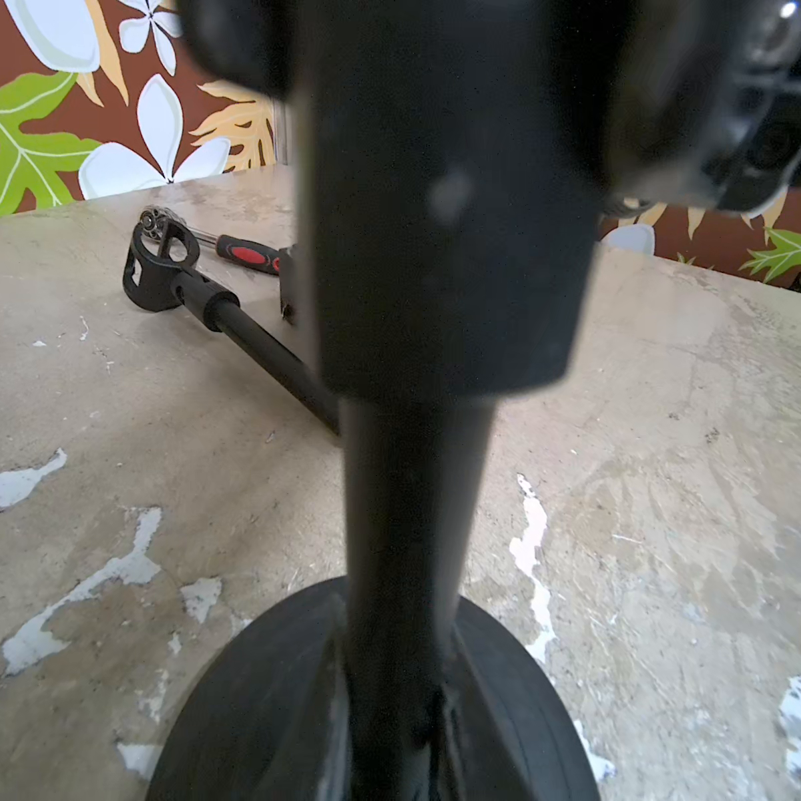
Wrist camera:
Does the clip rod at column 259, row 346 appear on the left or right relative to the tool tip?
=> left
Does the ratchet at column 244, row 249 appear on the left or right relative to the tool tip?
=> left
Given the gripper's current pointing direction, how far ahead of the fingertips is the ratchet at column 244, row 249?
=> ~31.3 cm
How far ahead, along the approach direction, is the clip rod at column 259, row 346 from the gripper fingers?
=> ~16.4 cm
